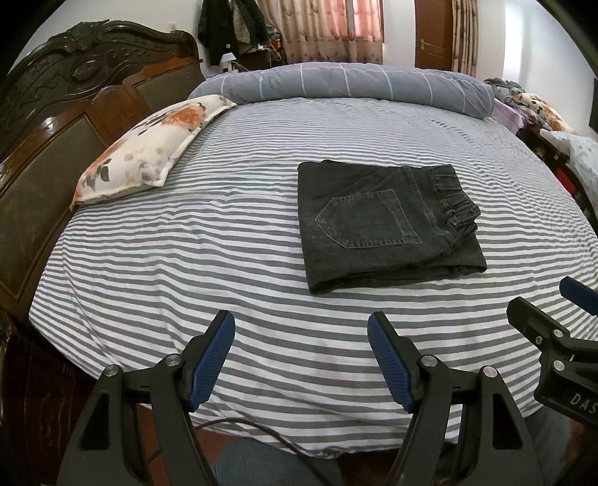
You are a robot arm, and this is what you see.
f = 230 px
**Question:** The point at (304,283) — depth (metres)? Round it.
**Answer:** Looks like 0.28 m.

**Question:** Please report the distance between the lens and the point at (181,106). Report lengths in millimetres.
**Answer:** It's about 614 mm away.

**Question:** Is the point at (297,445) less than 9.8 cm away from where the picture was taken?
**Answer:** no

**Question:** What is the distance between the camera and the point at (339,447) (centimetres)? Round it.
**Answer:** About 17 cm from the camera.

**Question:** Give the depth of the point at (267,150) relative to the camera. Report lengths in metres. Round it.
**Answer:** 0.51 m from the camera.

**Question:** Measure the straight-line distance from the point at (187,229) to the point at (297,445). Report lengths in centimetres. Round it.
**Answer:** It's about 36 cm.

